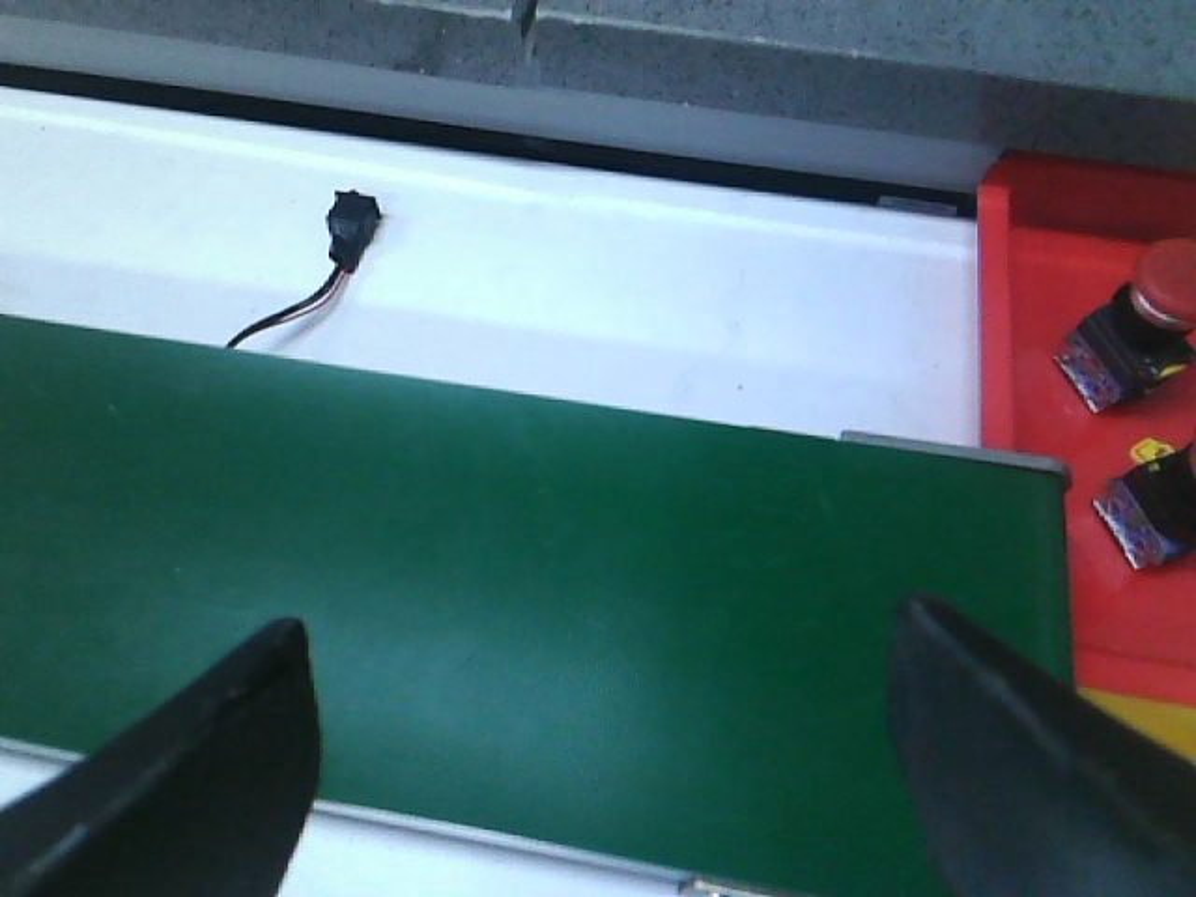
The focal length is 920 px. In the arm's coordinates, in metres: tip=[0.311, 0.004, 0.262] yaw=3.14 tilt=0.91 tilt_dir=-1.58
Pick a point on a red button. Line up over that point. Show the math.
Red button: pixel (1165, 275)
Spot straight below the gripper: (615, 857)
Gap right in the image ≈ 0.211 m
Gap up in the image ≈ 0.193 m
Image right, in the arm's axes = (cos(yaw), sin(yaw)) = (cos(3.14), sin(3.14)) = (-1.000, 0.002)
Image up, in the arm's axes = (-sin(yaw), cos(yaw)) = (-0.002, -1.000)
Move = gap right × image right + gap up × image up = 0.211 × (-1.000, 0.002) + 0.193 × (-0.002, -1.000) = (-0.211, -0.193) m
Goal = tip + move = (0.311, 0.004) + (-0.211, -0.193) = (0.100, -0.189) m
Distance to move = √((-0.211)² + (-0.193)²) = 0.286 m
Lined up already (within 0.02 m)? 0.286 ≥ 0.02, so no
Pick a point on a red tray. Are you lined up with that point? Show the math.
Red tray: pixel (1066, 223)
Spot straight below the gripper: (615, 857)
Gap right in the image ≈ 0.223 m
Gap up in the image ≈ 0.278 m
Image right, in the arm's axes = (cos(yaw), sin(yaw)) = (cos(3.14), sin(3.14)) = (-1.000, 0.002)
Image up, in the arm's axes = (-sin(yaw), cos(yaw)) = (-0.002, -1.000)
Move = gap right × image right + gap up × image up = 0.223 × (-1.000, 0.002) + 0.278 × (-0.002, -1.000) = (-0.224, -0.278) m
Goal = tip + move = (0.311, 0.004) + (-0.224, -0.278) = (0.087, -0.274) m
Distance to move = √((-0.224)² + (-0.278)²) = 0.357 m
Lined up (within 0.02 m)? 0.357 ≥ 0.02, so no
